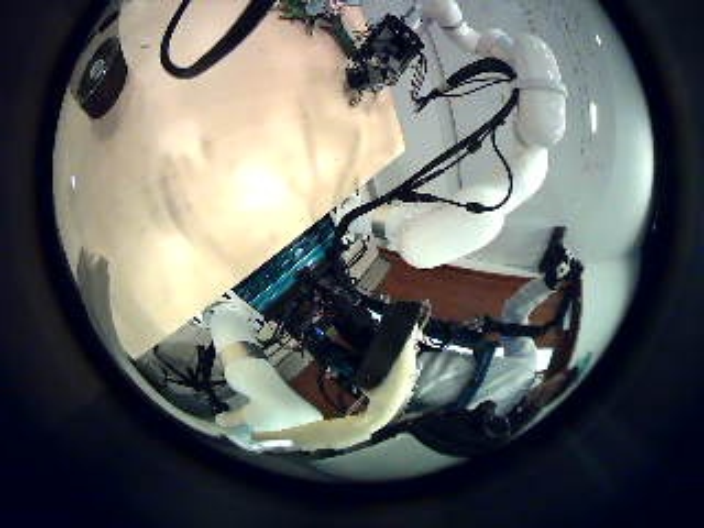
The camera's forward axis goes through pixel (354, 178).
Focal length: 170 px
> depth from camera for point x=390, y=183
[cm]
approximately 146.8 centimeters
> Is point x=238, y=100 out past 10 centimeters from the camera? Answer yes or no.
yes
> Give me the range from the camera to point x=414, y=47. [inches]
approximately 15.1 inches
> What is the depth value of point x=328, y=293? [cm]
approximately 35.0 centimeters
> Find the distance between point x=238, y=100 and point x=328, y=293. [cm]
approximately 46.4 centimeters
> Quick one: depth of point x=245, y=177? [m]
approximately 0.273 meters
